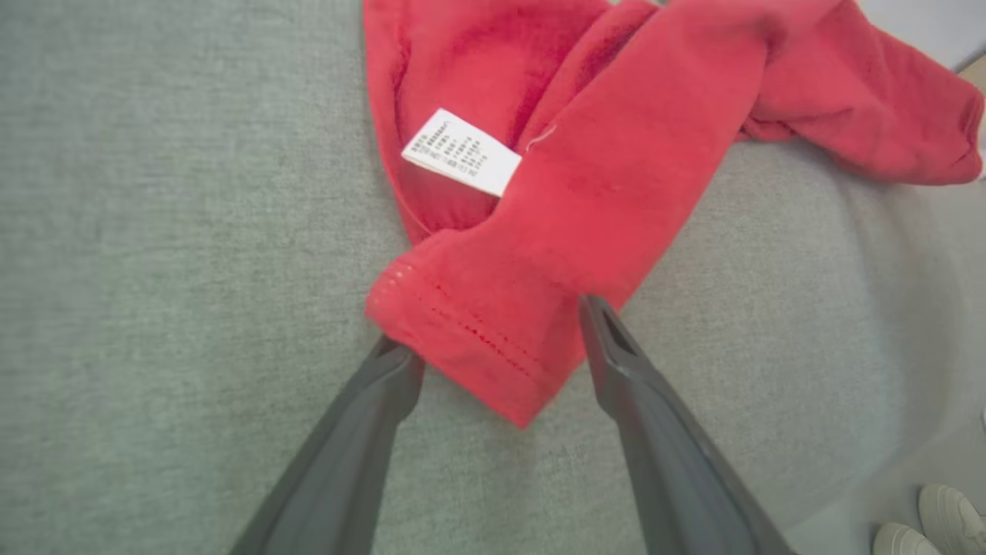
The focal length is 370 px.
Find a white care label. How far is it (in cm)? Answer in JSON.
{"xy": [461, 152], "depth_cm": 12.5}
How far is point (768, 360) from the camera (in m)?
0.166
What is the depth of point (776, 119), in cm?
19.3
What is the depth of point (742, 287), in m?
0.173
